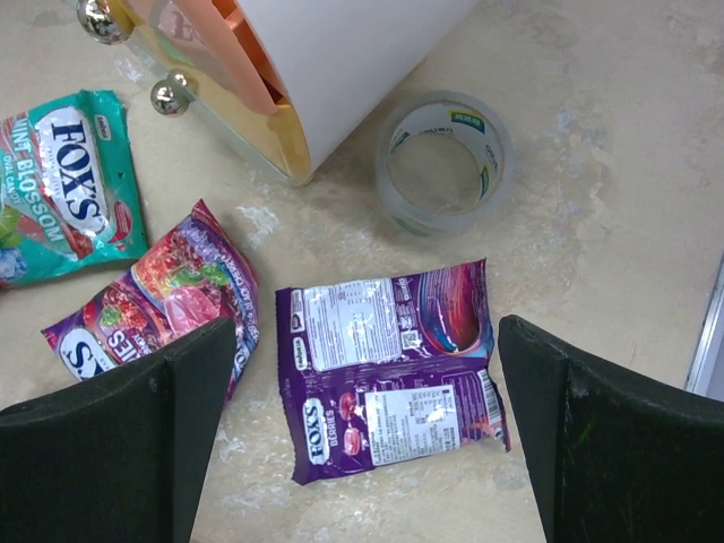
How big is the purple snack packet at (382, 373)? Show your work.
True size ≈ 14.7 cm
Edges: (279, 388), (489, 358)
Size in the image = √((489 - 279)² + (388 - 358)²) = 212 px
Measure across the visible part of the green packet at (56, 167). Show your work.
True size ≈ 12.0 cm
Edges: (46, 105), (74, 271)
Size in the image = √((74 - 46)² + (271 - 105)²) = 168 px
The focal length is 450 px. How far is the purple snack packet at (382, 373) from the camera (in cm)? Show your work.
Distance = focal length · true size / size in the image = 450 · 14.7 / 212 = 31.2 cm
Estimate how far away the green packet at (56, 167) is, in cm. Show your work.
Distance = focal length · true size / size in the image = 450 · 12.0 / 168 = 32.1 cm
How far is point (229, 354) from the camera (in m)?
0.143
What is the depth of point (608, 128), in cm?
35.6
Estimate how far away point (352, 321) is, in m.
0.306
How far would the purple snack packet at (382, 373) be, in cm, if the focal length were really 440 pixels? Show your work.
Distance = focal length · true size / size in the image = 440 · 14.7 / 212 = 30.5 cm
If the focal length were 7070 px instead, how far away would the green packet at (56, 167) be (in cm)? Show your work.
Distance = focal length · true size / size in the image = 7070 · 12.0 / 168 = 505.0 cm
